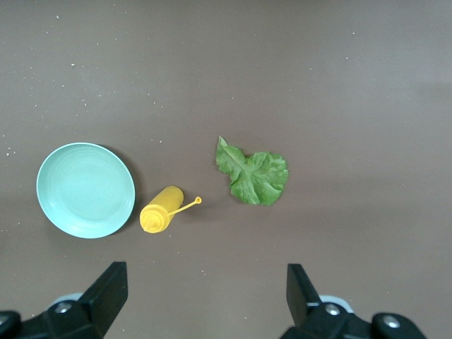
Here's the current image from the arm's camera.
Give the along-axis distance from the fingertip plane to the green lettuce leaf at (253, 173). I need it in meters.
Something like 0.392 meters.

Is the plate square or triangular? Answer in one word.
Round

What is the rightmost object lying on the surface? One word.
Leaf

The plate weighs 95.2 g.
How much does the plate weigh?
The plate weighs 95.2 g.

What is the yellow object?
It is a small squeeze bottle with a nozzle.

